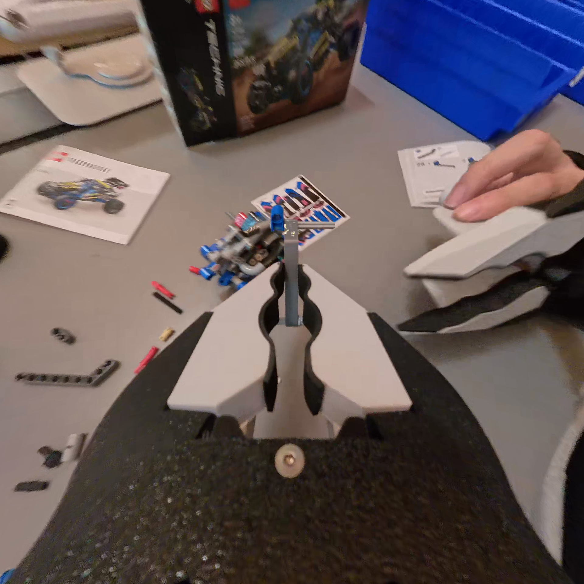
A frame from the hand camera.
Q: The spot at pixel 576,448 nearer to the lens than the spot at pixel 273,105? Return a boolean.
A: true
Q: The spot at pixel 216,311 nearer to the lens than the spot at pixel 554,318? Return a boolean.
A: true
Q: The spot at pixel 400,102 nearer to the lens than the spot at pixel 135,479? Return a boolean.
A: false
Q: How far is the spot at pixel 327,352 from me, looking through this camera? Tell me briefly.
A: Estimated at 8.0 cm.
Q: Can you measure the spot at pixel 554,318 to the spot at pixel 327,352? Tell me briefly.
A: 31.4 cm
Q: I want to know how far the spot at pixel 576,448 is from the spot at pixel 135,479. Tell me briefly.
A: Around 37.8 cm, point to point.
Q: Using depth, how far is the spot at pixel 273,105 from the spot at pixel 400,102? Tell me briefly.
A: ~22.9 cm
